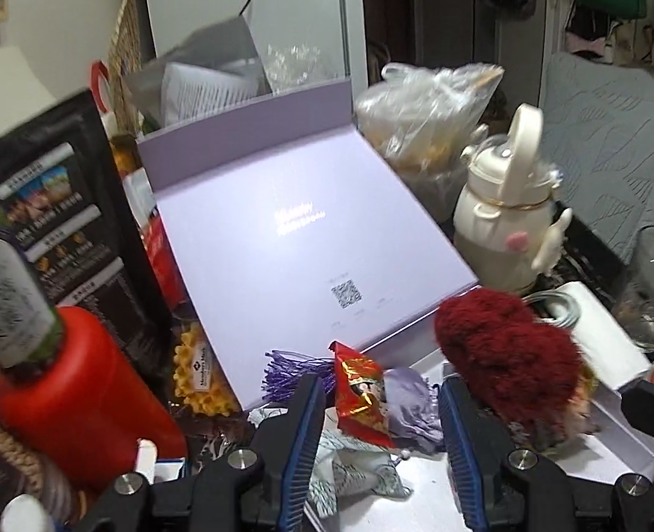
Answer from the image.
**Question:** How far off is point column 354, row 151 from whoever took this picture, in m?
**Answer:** Approx. 0.388 m.

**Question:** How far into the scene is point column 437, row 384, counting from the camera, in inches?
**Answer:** Approx. 11.8 in.

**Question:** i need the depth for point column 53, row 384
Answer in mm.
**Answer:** Approx. 174 mm.

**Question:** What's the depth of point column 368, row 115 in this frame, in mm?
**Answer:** Approx. 400 mm.

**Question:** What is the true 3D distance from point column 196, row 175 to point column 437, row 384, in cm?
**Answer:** Approx. 29.0 cm.

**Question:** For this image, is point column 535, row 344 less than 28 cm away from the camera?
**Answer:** Yes.

